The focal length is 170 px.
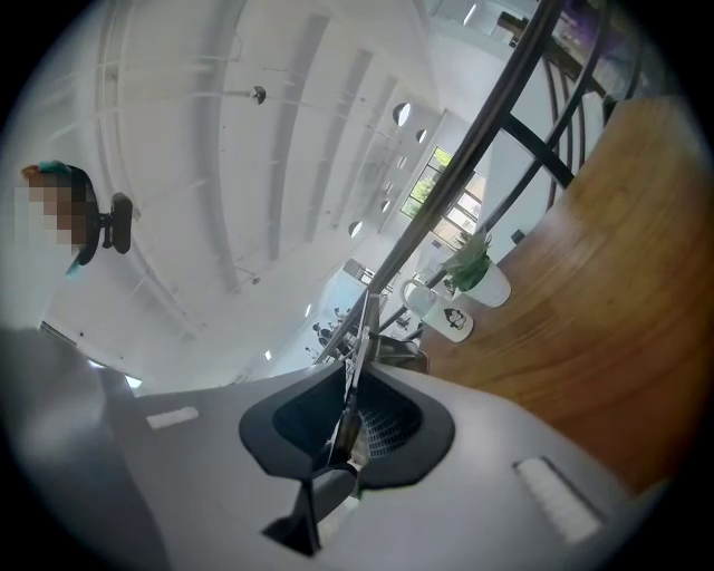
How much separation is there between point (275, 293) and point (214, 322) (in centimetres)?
166.4

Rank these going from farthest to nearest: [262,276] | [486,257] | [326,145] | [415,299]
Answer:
1. [262,276]
2. [326,145]
3. [415,299]
4. [486,257]

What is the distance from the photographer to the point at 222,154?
1.702 m

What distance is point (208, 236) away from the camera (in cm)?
232.3

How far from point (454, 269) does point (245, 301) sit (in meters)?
4.453

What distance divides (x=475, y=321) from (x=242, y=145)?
131.46 inches

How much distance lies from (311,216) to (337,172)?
144.9 cm

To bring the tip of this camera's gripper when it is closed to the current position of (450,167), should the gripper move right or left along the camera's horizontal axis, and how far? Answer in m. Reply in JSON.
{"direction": "right", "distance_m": 0.310}

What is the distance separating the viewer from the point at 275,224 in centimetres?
369.5

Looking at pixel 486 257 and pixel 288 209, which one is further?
pixel 288 209

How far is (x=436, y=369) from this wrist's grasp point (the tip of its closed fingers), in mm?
426

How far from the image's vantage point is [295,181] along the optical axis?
336.3cm

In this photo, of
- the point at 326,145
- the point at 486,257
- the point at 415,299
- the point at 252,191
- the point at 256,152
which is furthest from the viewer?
the point at 326,145

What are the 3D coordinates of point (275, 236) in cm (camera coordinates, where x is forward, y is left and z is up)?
(391.5, 197.8, 106.7)

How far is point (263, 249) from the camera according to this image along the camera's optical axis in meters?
3.798

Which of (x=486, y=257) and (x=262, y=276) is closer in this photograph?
(x=486, y=257)

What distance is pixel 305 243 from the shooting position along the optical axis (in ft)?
16.353

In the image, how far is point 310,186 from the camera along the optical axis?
3.886 metres

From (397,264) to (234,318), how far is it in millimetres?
4217

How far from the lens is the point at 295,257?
465.1cm

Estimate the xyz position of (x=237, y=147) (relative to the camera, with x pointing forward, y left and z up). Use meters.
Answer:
(1.834, 1.764, 1.989)

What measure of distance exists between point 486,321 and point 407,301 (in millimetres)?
203

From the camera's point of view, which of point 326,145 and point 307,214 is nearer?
point 326,145

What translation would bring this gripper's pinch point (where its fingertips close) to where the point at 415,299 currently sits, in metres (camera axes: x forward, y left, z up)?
(0.293, -0.158, 0.004)

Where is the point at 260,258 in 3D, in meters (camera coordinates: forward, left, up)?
(3.873, 2.339, 0.537)

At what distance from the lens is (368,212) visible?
5940 millimetres

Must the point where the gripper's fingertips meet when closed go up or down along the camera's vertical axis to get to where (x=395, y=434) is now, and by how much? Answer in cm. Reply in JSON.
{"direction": "down", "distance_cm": 1.8}
